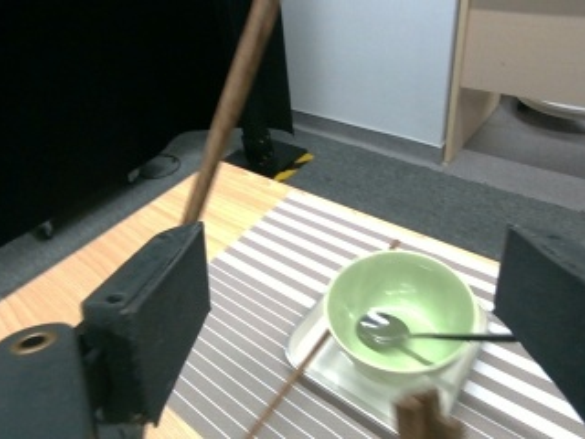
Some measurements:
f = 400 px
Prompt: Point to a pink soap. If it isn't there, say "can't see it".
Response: can't see it

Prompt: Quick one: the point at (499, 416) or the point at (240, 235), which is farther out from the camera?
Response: point at (240, 235)

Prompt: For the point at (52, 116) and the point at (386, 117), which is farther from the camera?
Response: point at (386, 117)

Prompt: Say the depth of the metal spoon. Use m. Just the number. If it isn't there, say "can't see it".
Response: 0.34

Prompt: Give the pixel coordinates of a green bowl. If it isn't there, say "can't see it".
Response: (399, 282)

